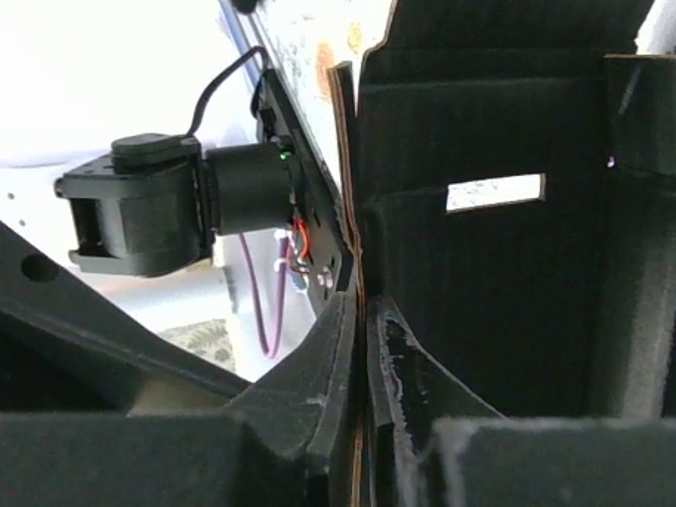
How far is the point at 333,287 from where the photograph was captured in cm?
41.3

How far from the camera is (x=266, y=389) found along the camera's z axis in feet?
0.29

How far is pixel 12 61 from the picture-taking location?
0.66 meters

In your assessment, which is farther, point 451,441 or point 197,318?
point 197,318

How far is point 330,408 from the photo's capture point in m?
0.08

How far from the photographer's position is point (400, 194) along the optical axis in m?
0.14

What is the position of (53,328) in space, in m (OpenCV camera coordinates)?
(-0.073, 0.019, 0.168)

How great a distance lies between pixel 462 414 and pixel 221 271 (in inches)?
32.67

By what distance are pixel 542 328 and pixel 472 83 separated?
6.9 centimetres

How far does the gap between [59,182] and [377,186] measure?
0.32m

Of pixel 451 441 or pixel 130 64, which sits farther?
pixel 130 64

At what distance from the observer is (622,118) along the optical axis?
0.507 ft

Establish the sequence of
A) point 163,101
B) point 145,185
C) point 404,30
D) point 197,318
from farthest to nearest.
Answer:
1. point 197,318
2. point 163,101
3. point 145,185
4. point 404,30

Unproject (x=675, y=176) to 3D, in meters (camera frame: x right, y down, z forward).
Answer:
(0.083, -0.019, 0.153)

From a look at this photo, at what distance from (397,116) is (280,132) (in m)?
0.35

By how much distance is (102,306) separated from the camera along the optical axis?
0.569ft

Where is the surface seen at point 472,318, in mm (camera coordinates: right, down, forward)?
(34, 16, 159)

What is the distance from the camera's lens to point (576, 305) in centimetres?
16.8

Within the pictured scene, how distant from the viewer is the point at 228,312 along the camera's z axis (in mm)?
883

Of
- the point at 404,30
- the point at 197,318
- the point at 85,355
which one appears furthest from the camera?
the point at 197,318

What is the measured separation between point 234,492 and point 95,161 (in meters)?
0.41

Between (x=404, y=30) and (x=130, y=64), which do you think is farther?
(x=130, y=64)
